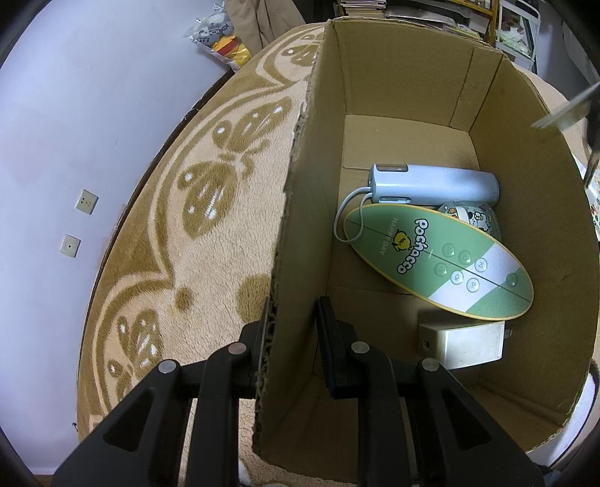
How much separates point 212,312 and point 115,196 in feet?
3.187

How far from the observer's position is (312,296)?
0.110m

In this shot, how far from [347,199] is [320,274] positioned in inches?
2.76

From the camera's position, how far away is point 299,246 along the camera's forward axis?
0.266ft

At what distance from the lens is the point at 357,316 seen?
0.150m

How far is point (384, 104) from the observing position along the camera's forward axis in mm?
176

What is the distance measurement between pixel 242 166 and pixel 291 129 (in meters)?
0.066

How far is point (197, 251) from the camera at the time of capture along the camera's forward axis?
0.701 feet

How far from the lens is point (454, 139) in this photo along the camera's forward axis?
17.0 centimetres

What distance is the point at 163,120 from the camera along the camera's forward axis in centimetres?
81.5

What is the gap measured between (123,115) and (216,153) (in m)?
0.832

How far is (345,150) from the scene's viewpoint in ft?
0.618

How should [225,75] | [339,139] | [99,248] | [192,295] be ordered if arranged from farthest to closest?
1. [225,75]
2. [99,248]
3. [192,295]
4. [339,139]

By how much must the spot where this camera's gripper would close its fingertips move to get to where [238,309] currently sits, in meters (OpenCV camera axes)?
(-0.048, 0.018, 0.049)

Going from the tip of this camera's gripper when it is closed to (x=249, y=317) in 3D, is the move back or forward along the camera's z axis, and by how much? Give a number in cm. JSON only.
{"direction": "forward", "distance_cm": 4.4}

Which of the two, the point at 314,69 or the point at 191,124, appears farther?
the point at 191,124

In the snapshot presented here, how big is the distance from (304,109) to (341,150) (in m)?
0.109

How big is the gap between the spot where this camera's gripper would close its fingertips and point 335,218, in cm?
6.9

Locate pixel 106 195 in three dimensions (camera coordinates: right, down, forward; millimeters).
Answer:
(-817, -213, 726)

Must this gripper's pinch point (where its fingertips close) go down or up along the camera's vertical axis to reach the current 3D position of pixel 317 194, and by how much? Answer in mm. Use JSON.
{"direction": "up", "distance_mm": 57}

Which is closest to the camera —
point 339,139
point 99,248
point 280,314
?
point 280,314

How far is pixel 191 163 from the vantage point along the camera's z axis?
26.5 centimetres

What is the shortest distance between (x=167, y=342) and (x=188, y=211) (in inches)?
5.64

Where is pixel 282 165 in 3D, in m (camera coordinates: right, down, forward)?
(-0.014, -0.076, 0.214)

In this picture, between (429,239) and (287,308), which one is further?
(429,239)

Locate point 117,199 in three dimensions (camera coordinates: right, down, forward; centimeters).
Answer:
(-79.5, -20.4, 78.6)

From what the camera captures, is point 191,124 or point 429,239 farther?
point 191,124
